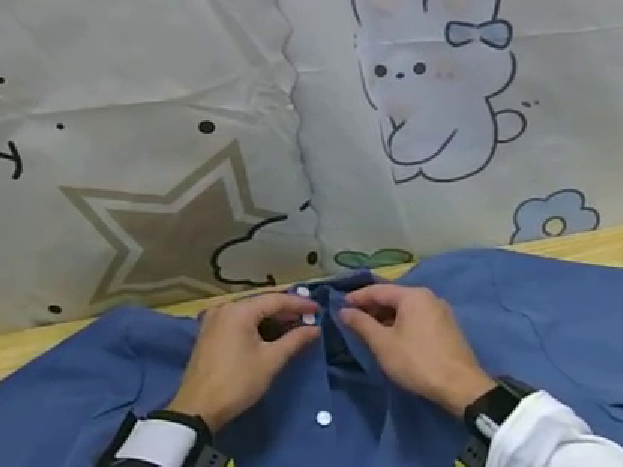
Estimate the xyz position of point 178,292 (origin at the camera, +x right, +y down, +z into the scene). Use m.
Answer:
(-0.133, 0.065, 0.744)

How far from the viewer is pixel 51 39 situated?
556 mm

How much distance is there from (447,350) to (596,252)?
1.015 ft

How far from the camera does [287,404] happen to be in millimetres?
603

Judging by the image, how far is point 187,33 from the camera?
551 millimetres

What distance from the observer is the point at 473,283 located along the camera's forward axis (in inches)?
27.30

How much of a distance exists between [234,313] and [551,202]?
0.380 meters

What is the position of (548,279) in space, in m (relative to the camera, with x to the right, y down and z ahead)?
(0.218, 0.046, 0.699)

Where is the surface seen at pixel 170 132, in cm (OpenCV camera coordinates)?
(-11.6, -9.2, 60.5)

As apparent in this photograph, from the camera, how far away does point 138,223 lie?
67.1cm

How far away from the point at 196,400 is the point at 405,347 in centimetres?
14.6

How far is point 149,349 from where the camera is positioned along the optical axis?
2.199 feet

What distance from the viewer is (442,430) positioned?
1.898 ft

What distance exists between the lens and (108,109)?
594 mm

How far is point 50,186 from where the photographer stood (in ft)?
2.109
